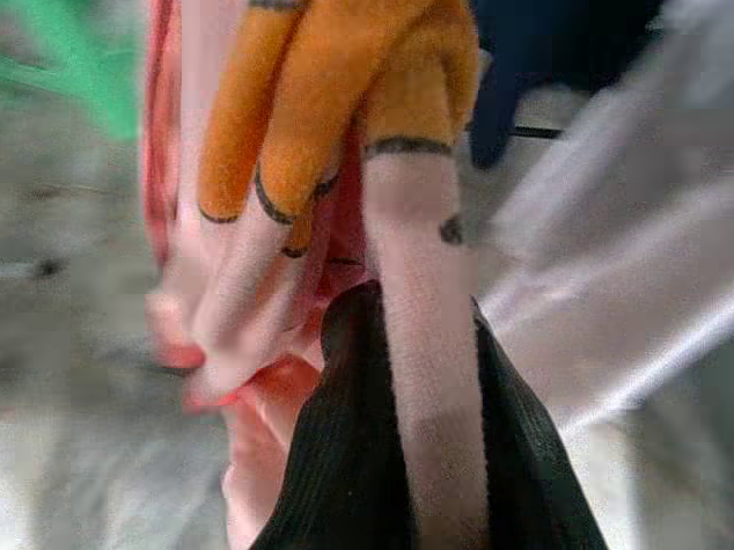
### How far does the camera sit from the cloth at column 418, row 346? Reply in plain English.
It's 5.6 centimetres away.

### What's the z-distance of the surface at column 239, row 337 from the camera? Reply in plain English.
I'd say 9.4 centimetres.

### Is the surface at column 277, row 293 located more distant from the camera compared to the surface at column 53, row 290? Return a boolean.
False

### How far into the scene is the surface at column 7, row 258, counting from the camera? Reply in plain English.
Approximately 81.1 centimetres.

